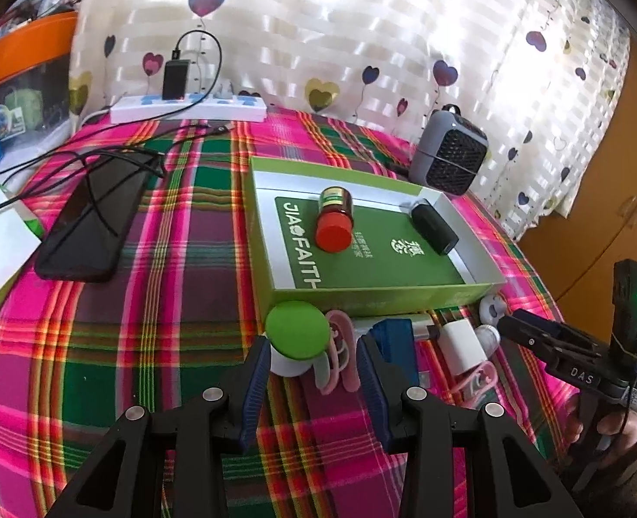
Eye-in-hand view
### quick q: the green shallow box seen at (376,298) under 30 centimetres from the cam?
Yes

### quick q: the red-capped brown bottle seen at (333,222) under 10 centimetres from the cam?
No

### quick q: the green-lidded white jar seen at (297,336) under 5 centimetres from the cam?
No

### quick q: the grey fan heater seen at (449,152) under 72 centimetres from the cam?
Yes

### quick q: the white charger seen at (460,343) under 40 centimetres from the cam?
Yes

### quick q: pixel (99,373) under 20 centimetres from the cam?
Yes

